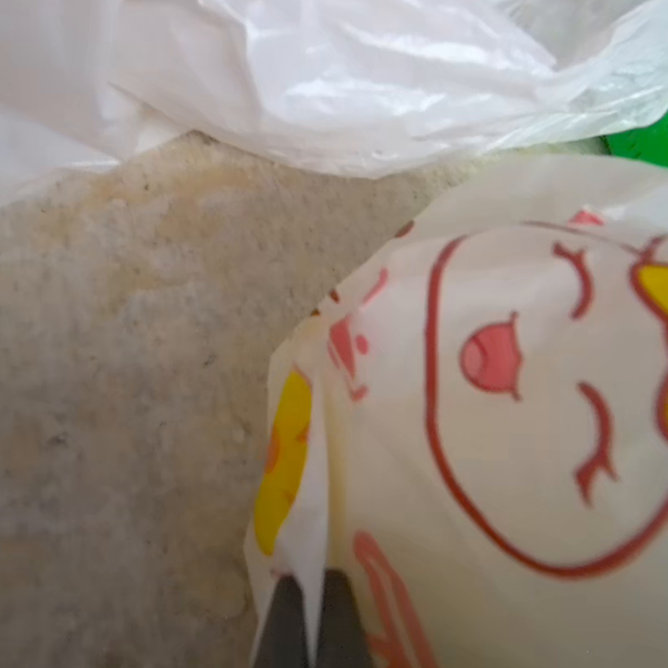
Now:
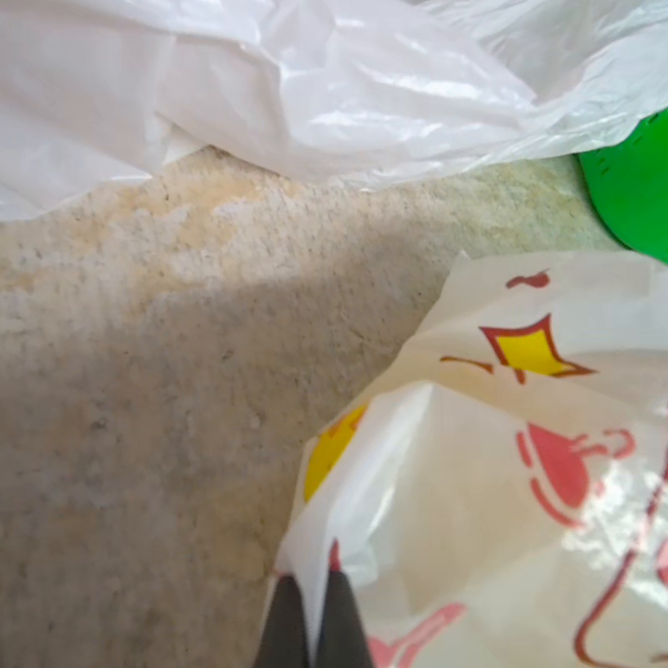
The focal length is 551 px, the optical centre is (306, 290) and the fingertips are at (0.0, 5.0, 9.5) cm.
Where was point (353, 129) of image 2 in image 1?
[338, 101]
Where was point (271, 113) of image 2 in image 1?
[242, 84]
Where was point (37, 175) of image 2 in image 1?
out of view
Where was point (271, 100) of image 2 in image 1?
[241, 66]
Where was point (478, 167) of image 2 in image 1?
[494, 152]
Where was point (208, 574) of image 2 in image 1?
[179, 609]
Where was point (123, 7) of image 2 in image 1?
out of view
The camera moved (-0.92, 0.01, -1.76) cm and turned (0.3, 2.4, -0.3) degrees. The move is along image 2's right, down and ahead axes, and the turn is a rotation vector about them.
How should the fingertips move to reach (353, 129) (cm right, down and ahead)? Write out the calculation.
Match in image 1: (338, 101)
Lens distortion: small
Corrected for the turn = (338, 101) rotated by (-0.3, -2.4, 0.3) degrees = (316, 105)
Disparity in x = 316 − 353 = -37 px
Pixels from centre = 316 − 306 = 10 px
Depth = (focal length × move right − pixels from centre × move ahead) / disparity = (551 × (-0.92) − 10 × (-1.76)) / (-37) = (-506.92 − (-17.6)) / (-37) = -489.32 / (-37) = 13.2 cm
Right of the camera ≈ 1.1 cm
Down from the camera ≈ -3.6 cm
From the fingertips = (right, down, depth) − fingertips = (1.1, -3.6, 13.2) − (0.0, 5.0, 9.5) = (1.1, -8.6, 3.7) cm
Between the fingers? no
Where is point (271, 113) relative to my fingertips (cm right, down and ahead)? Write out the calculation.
Match in image 1: (242, 84)
Lens distortion: small
Corrected for the turn = (242, 84) rotated by (-0.3, -2.4, 0.3) degrees = (220, 86)
Disparity in x = 220 − 271 = -51 px
Pixels from centre = 220 − 306 = -86 px
Depth = (focal length × move right − pixels from centre × move ahead) / disparity = (551 × (-0.92) − (-86) × (-1.76)) / (-51) = (-506.92 − 151.36) / (-51) = -658.28 / (-51) = 12.9 cm
Right of the camera ≈ -0.8 cm
Down from the camera ≈ -3.9 cm
From the fingertips = (right, down, depth) − fingertips = (-0.8, -3.9, 12.9) − (0.0, 5.0, 9.5) = (-0.8, -8.9, 3.4) cm
Between the fingers? no
